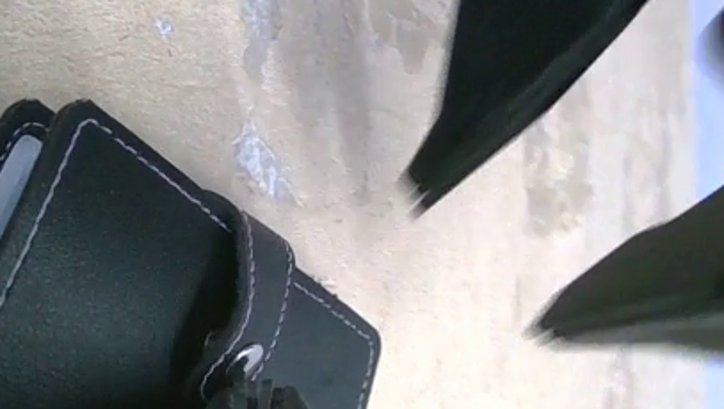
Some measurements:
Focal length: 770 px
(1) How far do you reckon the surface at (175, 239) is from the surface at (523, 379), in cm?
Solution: I get 22.1 centimetres.
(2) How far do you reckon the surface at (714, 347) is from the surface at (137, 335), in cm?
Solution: I get 9.9 centimetres.
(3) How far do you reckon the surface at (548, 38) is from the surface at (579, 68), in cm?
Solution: I get 0.8 centimetres.
